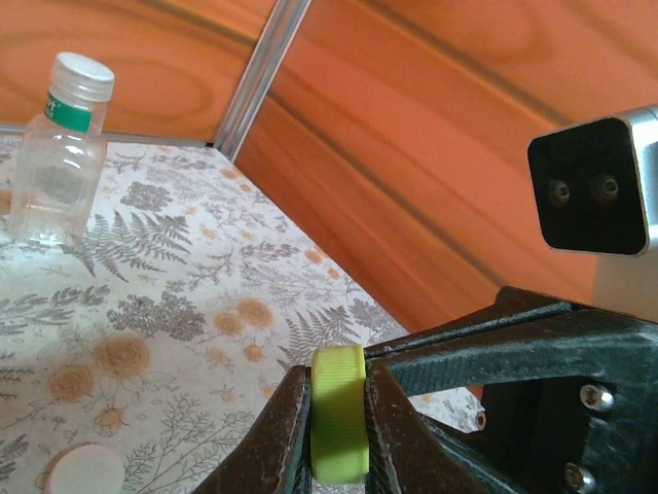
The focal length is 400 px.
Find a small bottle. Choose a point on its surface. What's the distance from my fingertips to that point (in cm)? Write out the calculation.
Where the fingertips would meet: pixel (336, 384), depth ~ 9.6 cm
Small bottle: pixel (63, 151), depth ~ 31.3 cm
Forward = object depth - fingertip depth = 31.3 - 9.6 = 21.7 cm
Right of the fingertips ~ -21.2 cm
Down from the fingertips ~ -10.7 cm
Distance = sqrt(forward**2 + right**2 + down**2) = sqrt(21.7**2 + (-21.2)**2 + (-10.7)**2) = 32.2 cm
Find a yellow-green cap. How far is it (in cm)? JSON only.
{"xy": [339, 437], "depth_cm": 8.1}
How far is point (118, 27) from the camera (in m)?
0.506
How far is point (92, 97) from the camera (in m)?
0.301
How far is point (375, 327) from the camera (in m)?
0.533
